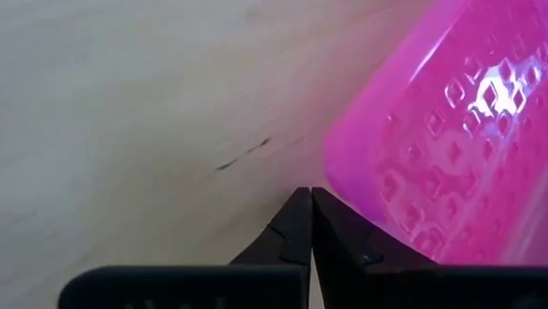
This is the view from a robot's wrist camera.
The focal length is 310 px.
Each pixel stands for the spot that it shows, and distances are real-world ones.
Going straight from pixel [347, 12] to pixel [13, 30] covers 0.111 m.
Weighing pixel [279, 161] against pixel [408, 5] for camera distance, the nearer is pixel [279, 161].
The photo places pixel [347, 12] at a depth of 0.125 m.
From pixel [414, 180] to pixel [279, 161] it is 0.056 m.
